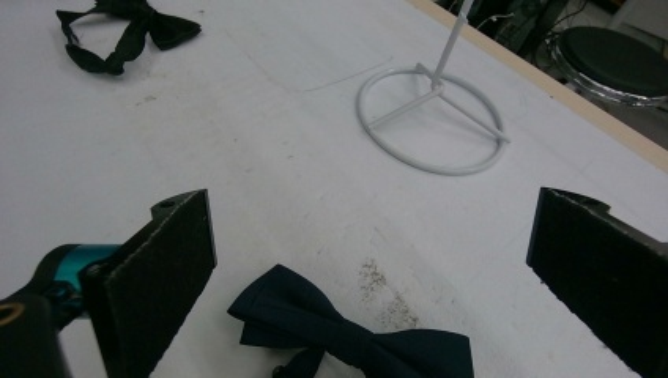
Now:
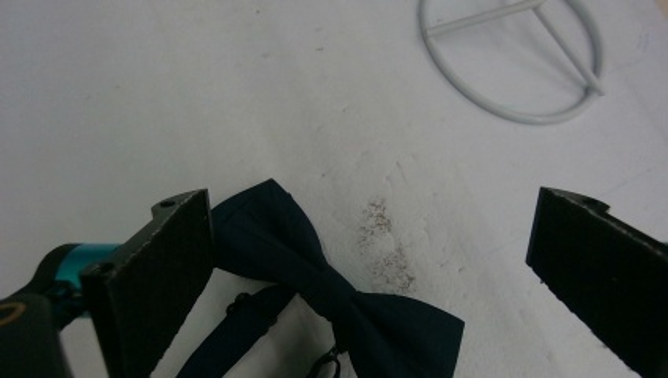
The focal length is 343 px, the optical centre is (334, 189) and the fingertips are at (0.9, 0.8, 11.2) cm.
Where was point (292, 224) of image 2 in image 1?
[306, 294]
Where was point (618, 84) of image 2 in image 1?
[517, 132]
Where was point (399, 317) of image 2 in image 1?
[415, 345]
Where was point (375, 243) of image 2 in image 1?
[377, 297]
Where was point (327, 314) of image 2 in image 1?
[355, 362]
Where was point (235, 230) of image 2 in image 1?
[261, 308]
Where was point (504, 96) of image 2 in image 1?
[441, 159]
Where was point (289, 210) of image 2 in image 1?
[300, 284]
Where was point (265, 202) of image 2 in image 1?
[279, 282]
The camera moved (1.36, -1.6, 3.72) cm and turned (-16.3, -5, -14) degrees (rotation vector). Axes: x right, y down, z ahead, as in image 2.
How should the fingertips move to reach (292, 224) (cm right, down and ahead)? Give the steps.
In image 1: (306, 294)
Lens distortion: small
Corrected for the turn = (306, 294) rotated by (16.3, 5, 14) degrees = (325, 188)
Parallax in y = 188 - 224 = -36 px
Pixels from centre = 188 - 189 = -1 px
Depth = (focal length × move down - pixels from centre × move ahead) / parallax = (343 × (-1.6) - (-1) × 3.72) / (-36) = (-548.8 - (-3.72)) / (-36) = -545.08 / (-36) = 15.1 cm
Right of the camera = (x - centre x) × depth / focal length = (292 - 334) × 15.1 / 343 = -1.8 cm
Down from the camera = (y - centre y) × depth / focal length = (224 - 189) × 15.1 / 343 = 1.5 cm
Offset = (right, down, depth) - fingertips = (-1.8, 1.5, 15.1) - (0.9, 0.8, 11.2) = (-2.7, 0.7, 3.9) cm
Between the fingers? no
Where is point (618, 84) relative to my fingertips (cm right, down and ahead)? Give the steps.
In image 1: (517, 132)
Lens distortion: small
Corrected for the turn = (517, 132) rotated by (16.3, 5, 14) degrees = (596, 77)
Parallax in x = 596 - 618 = -22 px
Pixels from centre = 596 - 334 = 262 px
Depth = (focal length × move right - pixels from centre × move ahead) / parallax = (343 × 1.36 - 262 × 3.72) / (-22) = (466.48 - 974.64) / (-22) = -508.16 / (-22) = 23.1 cm
Right of the camera ≈ 19.4 cm
Down from the camera ≈ -7.2 cm
Offset = (right, down, depth) - fingertips = (19.4, -7.2, 23.1) - (0.9, 0.8, 11.2) = (18.5, -8.0, 11.9) cm
Between the fingers? no
